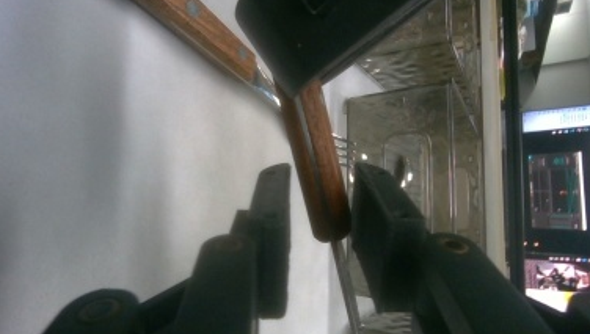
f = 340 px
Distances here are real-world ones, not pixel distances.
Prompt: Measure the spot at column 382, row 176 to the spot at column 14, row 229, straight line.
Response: 9.3 cm

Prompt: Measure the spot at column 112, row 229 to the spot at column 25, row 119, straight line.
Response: 3.9 cm

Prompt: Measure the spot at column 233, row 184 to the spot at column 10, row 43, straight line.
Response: 9.1 cm

